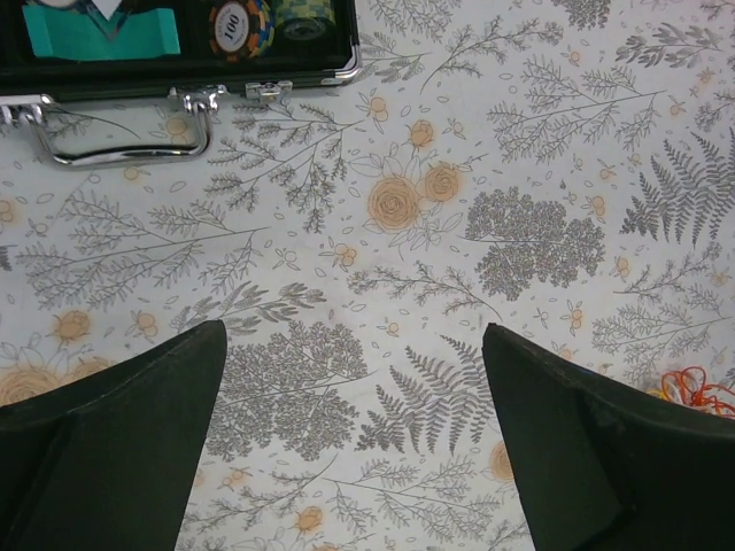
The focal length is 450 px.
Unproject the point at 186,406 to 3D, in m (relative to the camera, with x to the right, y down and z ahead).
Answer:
(-0.045, 0.034, 0.118)

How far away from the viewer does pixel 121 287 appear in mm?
298

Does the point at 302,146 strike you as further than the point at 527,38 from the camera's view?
No

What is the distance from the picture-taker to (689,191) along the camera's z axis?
395 millimetres

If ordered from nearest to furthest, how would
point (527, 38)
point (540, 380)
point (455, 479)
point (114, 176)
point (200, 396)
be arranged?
point (540, 380) < point (200, 396) < point (114, 176) < point (527, 38) < point (455, 479)

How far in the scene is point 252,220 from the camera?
312 millimetres

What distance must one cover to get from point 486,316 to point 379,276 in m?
0.096

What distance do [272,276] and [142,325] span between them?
9.3cm

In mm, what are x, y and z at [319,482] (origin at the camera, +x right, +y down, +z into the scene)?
(-30, 156, 344)

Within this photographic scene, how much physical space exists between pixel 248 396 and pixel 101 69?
22.4cm

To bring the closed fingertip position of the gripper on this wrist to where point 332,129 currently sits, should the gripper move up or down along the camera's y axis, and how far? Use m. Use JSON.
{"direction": "up", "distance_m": 0.124}

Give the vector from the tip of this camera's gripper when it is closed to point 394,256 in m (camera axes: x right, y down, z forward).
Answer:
(0.028, -0.035, 0.189)

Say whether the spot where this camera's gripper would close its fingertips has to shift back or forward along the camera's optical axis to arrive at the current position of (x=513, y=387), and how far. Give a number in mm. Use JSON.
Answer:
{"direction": "back", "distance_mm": 27}

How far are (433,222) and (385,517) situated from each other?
0.238m

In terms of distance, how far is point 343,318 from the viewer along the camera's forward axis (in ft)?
1.098

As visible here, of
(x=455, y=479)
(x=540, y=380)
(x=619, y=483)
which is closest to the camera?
(x=619, y=483)

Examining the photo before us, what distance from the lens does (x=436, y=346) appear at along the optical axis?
354 mm

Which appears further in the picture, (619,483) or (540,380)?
(540,380)

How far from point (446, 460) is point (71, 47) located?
1.245 ft

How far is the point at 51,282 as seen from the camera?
28.8 centimetres

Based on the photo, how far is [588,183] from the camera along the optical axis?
370 mm

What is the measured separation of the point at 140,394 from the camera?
0.093m

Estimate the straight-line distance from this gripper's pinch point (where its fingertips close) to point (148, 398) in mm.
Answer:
69

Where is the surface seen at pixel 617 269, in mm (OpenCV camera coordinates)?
(223, -9, 385)

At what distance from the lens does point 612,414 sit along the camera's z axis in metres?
0.076

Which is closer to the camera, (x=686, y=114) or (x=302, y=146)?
(x=302, y=146)

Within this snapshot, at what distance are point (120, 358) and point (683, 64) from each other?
0.505 m
